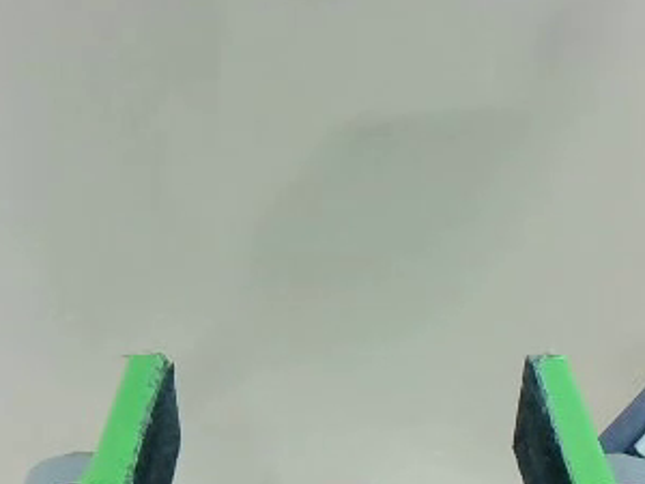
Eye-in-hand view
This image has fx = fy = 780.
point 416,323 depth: 32.5 cm
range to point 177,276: 30.3 cm
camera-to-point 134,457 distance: 10.8 cm
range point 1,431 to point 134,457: 23.8 cm
